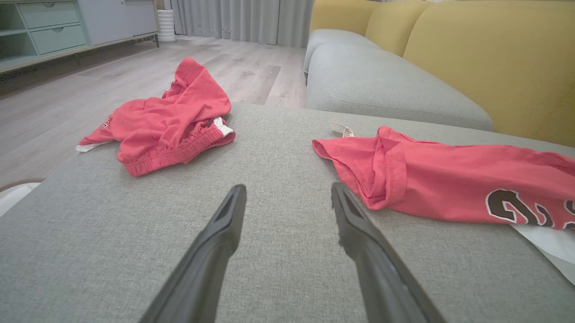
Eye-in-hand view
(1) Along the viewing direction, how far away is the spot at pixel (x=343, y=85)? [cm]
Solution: 71.0
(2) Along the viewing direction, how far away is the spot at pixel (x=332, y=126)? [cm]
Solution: 36.2
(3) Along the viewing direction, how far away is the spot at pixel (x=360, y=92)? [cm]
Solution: 67.4
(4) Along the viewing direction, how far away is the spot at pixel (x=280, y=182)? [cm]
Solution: 25.6
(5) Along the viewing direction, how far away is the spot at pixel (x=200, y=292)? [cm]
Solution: 6.1
